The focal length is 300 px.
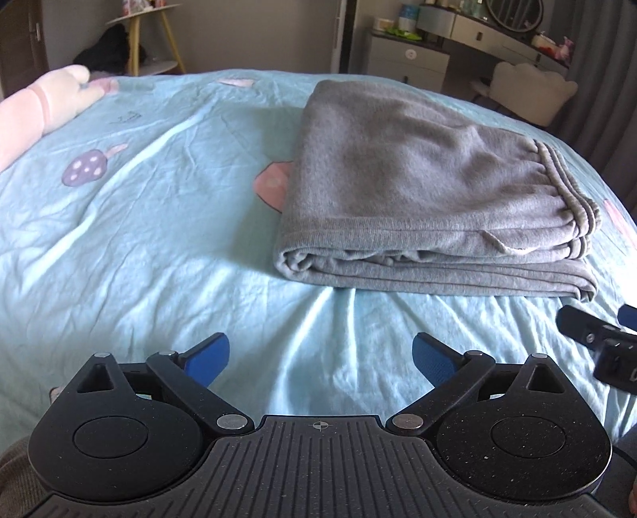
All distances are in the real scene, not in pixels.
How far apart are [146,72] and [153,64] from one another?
142mm

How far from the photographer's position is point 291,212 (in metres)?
0.216

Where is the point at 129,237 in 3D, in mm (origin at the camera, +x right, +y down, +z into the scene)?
(-170, -24, 227)

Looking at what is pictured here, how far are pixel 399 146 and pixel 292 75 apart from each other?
1.251ft

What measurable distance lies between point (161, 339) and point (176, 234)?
0.097 m

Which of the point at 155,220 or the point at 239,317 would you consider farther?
the point at 155,220

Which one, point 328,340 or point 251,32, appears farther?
point 251,32

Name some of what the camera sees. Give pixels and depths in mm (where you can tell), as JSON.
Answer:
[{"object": "pale pink soft toy", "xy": [36, 107]}, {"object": "light blue bed sheet", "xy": [159, 247], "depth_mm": 223}]

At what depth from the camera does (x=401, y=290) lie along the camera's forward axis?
0.219m

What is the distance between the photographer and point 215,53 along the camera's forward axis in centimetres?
143.9

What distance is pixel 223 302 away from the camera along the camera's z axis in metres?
0.199

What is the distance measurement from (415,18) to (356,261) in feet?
5.589

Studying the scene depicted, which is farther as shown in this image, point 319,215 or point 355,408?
point 319,215

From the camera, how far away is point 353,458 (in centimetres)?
5.0

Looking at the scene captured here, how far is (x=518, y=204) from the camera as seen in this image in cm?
21.0

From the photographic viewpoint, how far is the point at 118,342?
0.167 metres

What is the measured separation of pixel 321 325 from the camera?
19.9cm

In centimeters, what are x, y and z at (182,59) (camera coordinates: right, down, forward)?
(-89.1, -132.5, 144.3)
